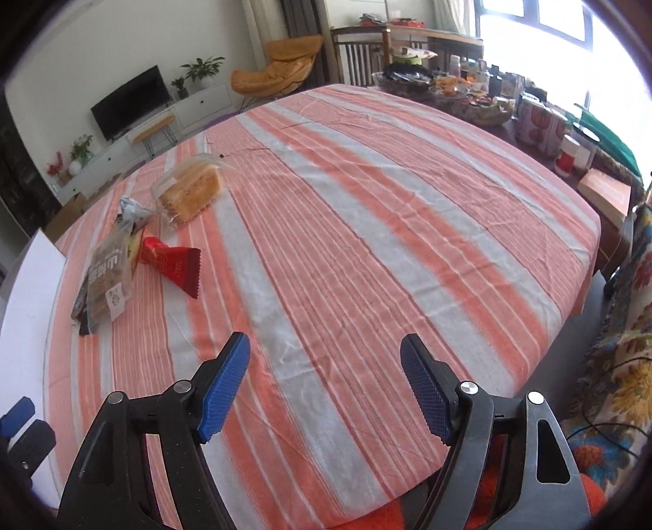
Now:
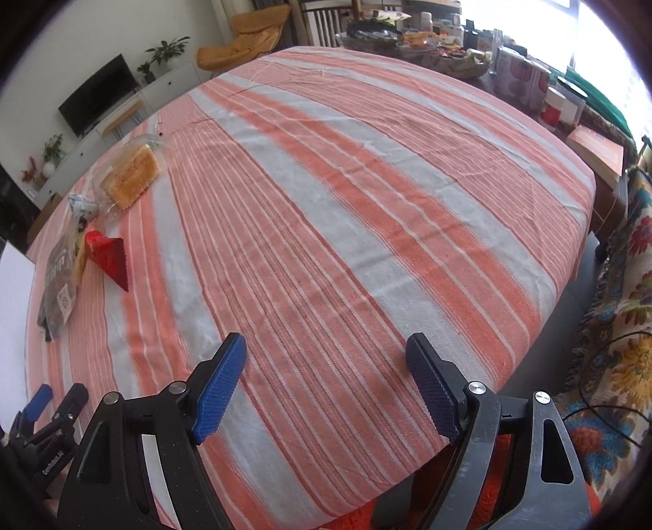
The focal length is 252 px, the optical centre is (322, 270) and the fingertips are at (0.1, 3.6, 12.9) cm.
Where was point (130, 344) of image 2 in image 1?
[197, 347]
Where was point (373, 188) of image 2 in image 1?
[424, 232]
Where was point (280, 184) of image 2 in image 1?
[347, 221]
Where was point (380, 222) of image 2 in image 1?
[431, 260]
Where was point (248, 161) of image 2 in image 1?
[314, 196]
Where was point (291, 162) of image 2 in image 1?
[354, 203]
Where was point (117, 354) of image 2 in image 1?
[180, 355]
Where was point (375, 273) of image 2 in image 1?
[430, 299]
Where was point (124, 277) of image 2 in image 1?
[194, 284]
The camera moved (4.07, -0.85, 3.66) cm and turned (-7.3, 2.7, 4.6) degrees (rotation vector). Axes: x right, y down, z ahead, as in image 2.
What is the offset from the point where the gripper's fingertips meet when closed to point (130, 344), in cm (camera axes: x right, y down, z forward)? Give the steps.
Same point in image 1: (197, 347)
Lens distortion: too large to triangulate
Depth ≈ 14.2 cm
Right of the camera ≈ -14.5 cm
Down from the camera ≈ 5.6 cm
From the fingertips = (right, down, depth) − fingertips = (-14.5, 5.6, 14.2) − (0.1, 3.6, 12.9) = (-14.6, 2.0, 1.3) cm
Is that point where the fingertips would close? no
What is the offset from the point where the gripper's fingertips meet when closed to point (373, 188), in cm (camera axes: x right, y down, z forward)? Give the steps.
Same point in image 1: (424, 232)
Lens distortion: too large to triangulate
Depth ≈ 16.9 cm
Right of the camera ≈ 3.5 cm
Down from the camera ≈ -5.7 cm
From the fingertips = (right, down, depth) − fingertips = (3.5, -5.7, 16.9) − (0.1, 3.6, 12.9) = (3.4, -9.3, 4.0) cm
Is that point where the fingertips would close? no
